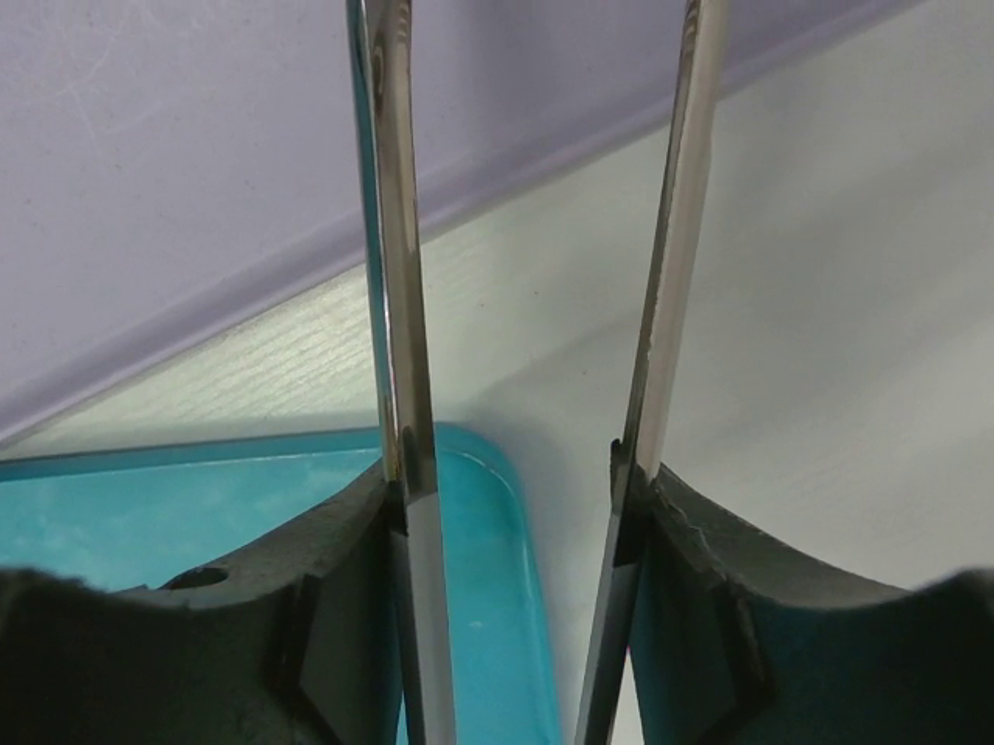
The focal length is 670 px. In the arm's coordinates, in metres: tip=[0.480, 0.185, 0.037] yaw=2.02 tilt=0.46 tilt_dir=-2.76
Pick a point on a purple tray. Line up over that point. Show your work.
Purple tray: at (114, 185)
Going straight down, the gripper lands at: (515, 400)
Error right in the picture ≈ -0.087 m
Error up in the picture ≈ 0.054 m
Picture right, in the arm's axes = (cos(yaw), sin(yaw)) = (cos(2.02), sin(2.02)) = (-0.434, 0.901)
Picture up, in the arm's axes = (-sin(yaw), cos(yaw)) = (-0.901, -0.434)
Move = error right × picture right + error up × picture up = -0.087 × (-0.434, 0.901) + 0.054 × (-0.901, -0.434) = (-0.011, -0.102) m
Target = tip + move = (0.480, 0.185) + (-0.011, -0.102) = (0.469, 0.083) m
Distance to move = √((-0.011)² + (-0.102)²) = 0.103 m
Already lined up (within 0.02 m)? 0.103 ≥ 0.02, so no
